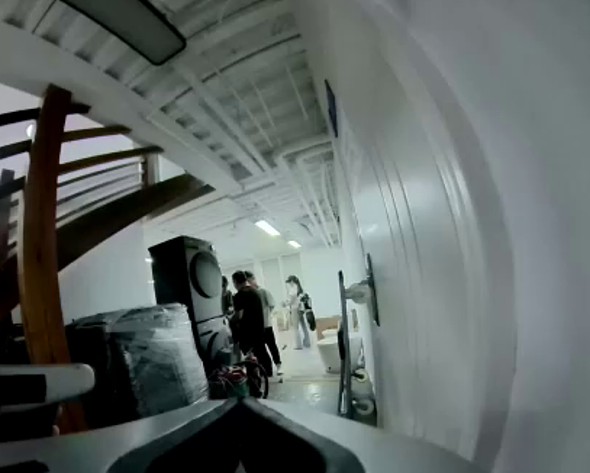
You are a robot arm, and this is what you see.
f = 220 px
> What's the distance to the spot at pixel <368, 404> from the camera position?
122.7 cm
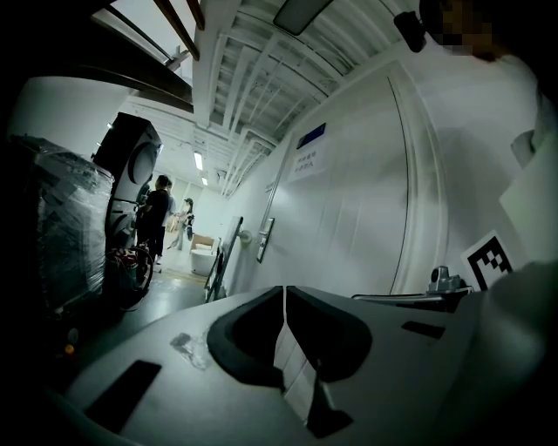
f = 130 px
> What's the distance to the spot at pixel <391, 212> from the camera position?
31.3 cm
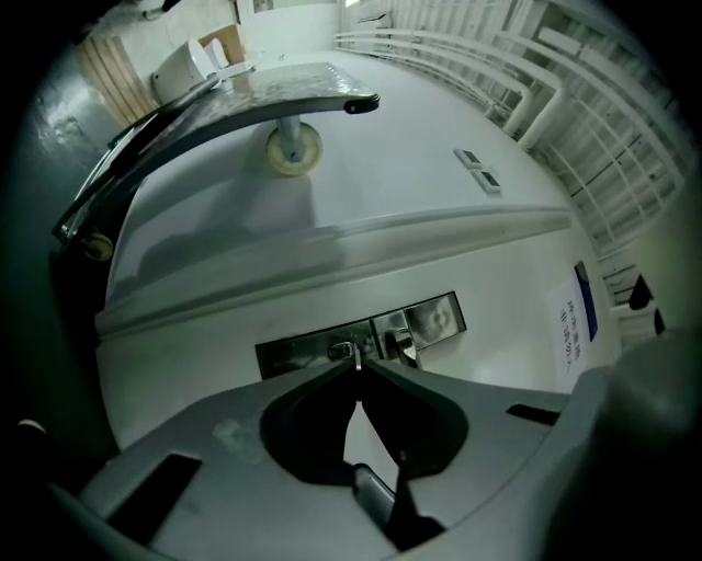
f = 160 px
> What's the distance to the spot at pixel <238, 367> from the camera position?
21.4 cm
